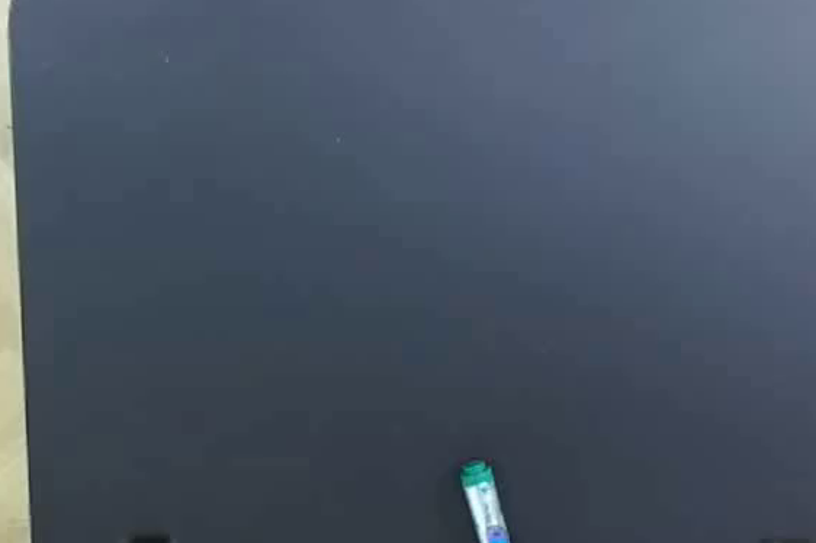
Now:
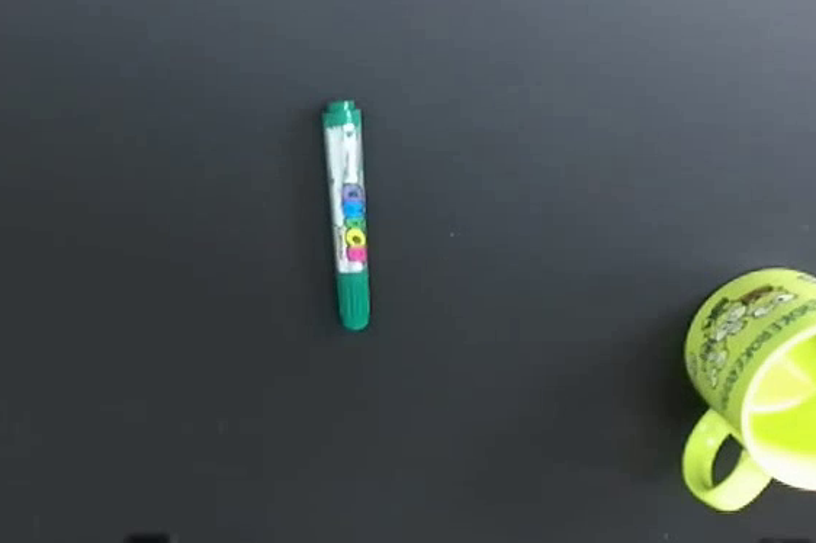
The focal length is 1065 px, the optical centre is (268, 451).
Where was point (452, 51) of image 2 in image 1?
[560, 412]
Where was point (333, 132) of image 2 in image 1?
[471, 489]
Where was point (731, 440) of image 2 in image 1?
out of view
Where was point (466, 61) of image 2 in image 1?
[574, 418]
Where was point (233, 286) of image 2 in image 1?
out of view
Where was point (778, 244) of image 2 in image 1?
out of view
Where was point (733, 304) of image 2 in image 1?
out of view
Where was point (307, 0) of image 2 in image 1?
[434, 392]
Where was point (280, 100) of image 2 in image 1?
[426, 467]
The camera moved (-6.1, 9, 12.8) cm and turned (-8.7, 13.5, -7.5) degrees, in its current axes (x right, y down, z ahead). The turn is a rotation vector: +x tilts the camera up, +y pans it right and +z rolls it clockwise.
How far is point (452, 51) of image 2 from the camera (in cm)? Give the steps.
Match in image 1: (560, 412)
Lens distortion: small
Without the rotation = (560, 412) rotated by (8.7, -13.5, 7.5) degrees = (318, 274)
Parallax in y = 274 - 51 = 223 px
Pixels from centre = 274 - 451 = -177 px
Depth = (focal length * move down - pixels from centre * move ahead) / parallax = (1065 * 9 - (-177) * 12.8) / 223 = (9585 - (-2265.6)) / 223 = 11850.6 / 223 = 53.1 cm
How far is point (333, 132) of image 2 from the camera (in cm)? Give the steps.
Match in image 1: (471, 489)
Lens distortion: small
Without the rotation = (471, 489) rotated by (8.7, -13.5, 7.5) degrees = (222, 337)
Parallax in y = 337 - 132 = 205 px
Pixels from centre = 337 - 451 = -114 px
Depth = (focal length * move down - pixels from centre * move ahead) / parallax = (1065 * 9 - (-114) * 12.8) / 205 = (9585 - (-1459.2)) / 205 = 11044.2 / 205 = 53.9 cm
